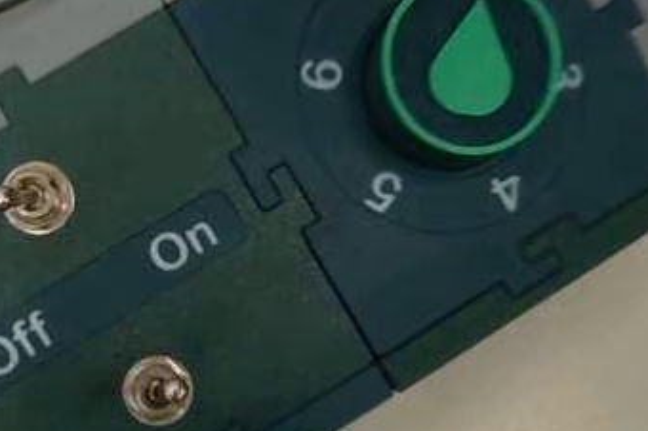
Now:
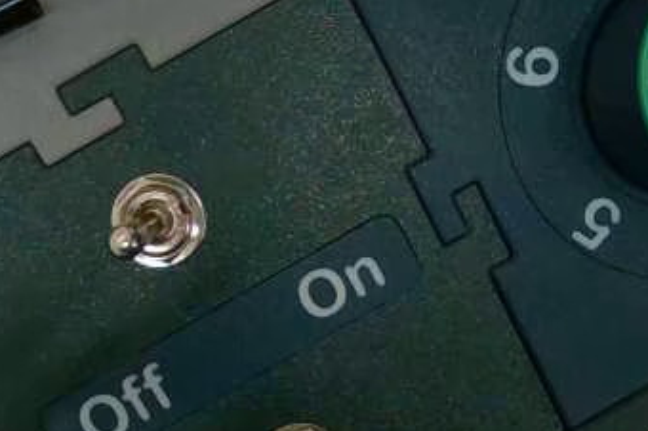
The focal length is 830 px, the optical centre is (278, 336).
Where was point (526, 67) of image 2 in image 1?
[317, 75]
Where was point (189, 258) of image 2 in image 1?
[62, 226]
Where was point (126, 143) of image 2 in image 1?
[12, 140]
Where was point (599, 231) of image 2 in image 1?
[386, 198]
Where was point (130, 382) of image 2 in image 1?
[19, 326]
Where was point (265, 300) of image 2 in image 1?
[124, 258]
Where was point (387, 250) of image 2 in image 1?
[219, 217]
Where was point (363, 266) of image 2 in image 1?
[200, 229]
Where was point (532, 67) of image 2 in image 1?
[321, 75]
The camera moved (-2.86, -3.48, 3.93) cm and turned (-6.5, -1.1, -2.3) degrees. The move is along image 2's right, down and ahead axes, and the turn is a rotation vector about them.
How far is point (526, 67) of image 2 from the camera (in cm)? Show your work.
Same point in image 1: (317, 75)
Lens distortion: small
Without the rotation = (317, 75) rotated by (6.5, 1.1, 2.3) degrees = (348, -31)
Disparity in x = 348 - 526 = -178 px
Pixels from centre = 348 - 278 = 70 px
Depth = (focal length * move right - pixels from centre * move ahead) / disparity = (830 * (-2.86) - 70 * 3.93) / (-178) = (-2373.8 - 275.1) / (-178) = -2648.9 / (-178) = 14.9 cm
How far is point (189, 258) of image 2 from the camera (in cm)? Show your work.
Same point in image 1: (62, 226)
Lens distortion: small
Without the rotation = (62, 226) rotated by (6.5, 1.1, 2.3) degrees = (81, 121)
Disparity in y = 121 - 258 = -137 px
Pixels from centre = 121 - 336 = -215 px
Depth = (focal length * move down - pixels from centre * move ahead) / disparity = (830 * (-3.48) - (-215) * 3.93) / (-137) = (-2888.4 - (-844.95)) / (-137) = -2043.45 / (-137) = 14.9 cm
